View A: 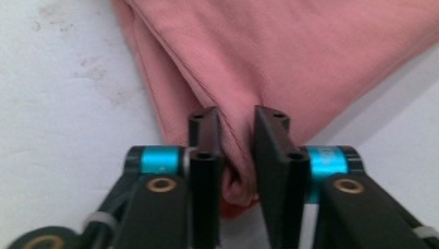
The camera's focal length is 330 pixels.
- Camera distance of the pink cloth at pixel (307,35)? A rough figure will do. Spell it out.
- Thirteen centimetres.
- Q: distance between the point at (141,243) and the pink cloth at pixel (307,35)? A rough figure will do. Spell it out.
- Ten centimetres.
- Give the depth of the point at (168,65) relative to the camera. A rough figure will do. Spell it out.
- Thirteen centimetres.
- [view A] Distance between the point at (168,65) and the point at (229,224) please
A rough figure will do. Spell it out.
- Six centimetres.
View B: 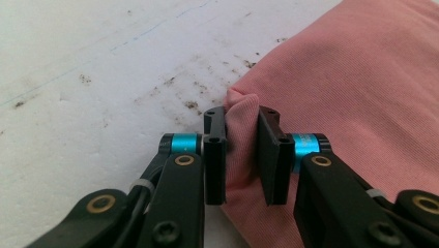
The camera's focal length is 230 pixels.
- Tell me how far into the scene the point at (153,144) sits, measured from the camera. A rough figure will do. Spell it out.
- Eleven centimetres.
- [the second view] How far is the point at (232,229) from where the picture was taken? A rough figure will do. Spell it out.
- Nine centimetres.
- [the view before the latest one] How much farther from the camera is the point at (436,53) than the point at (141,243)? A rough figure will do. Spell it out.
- Nine centimetres.
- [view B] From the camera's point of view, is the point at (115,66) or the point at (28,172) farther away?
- The point at (115,66).
